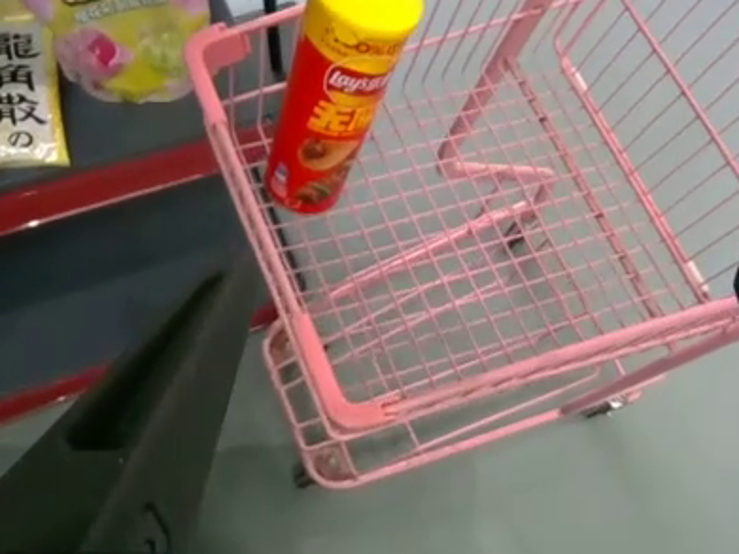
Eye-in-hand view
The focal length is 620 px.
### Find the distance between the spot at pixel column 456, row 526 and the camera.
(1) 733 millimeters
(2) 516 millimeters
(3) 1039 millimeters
3

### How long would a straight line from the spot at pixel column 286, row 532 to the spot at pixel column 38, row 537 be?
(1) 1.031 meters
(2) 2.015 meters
1

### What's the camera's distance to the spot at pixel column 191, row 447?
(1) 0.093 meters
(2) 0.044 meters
1

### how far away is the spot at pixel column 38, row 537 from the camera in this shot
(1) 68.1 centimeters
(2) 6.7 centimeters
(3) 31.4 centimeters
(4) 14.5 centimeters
2

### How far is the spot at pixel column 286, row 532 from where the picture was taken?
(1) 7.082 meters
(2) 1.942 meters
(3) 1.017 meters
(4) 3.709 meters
3

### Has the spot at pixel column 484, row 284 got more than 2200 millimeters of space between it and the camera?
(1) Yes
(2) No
2

